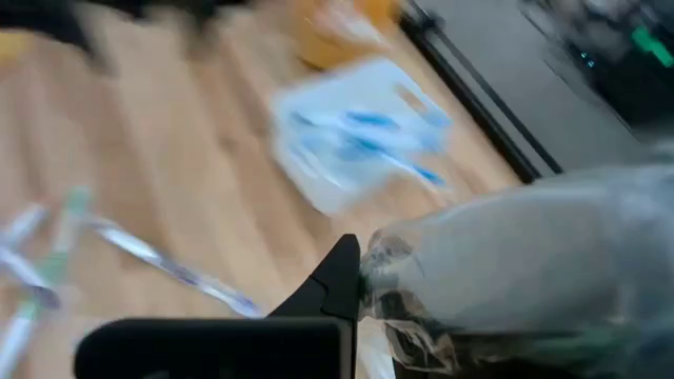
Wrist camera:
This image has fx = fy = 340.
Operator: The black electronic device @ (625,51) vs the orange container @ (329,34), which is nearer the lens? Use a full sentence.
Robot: Of the black electronic device @ (625,51) and the orange container @ (329,34), the camera is closer to the orange container.
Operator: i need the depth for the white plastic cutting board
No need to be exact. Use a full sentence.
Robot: The photo places the white plastic cutting board at a depth of 471 mm.
